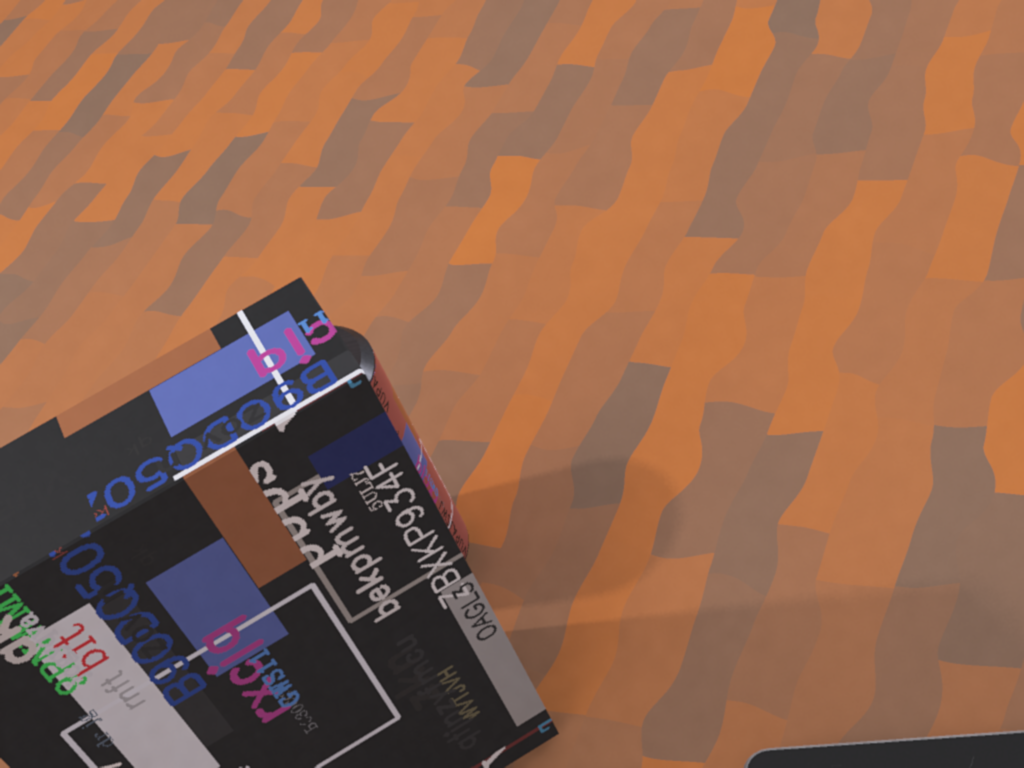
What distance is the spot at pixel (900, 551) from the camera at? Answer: It's about 67 cm away.
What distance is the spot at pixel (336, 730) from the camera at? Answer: It's about 60 cm away.
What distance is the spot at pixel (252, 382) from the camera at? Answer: It's about 53 cm away.
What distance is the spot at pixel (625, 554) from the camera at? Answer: It's about 71 cm away.
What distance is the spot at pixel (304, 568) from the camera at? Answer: It's about 55 cm away.
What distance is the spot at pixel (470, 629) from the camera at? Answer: It's about 60 cm away.
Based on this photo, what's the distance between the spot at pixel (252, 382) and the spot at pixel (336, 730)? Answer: Around 14 cm, point to point.
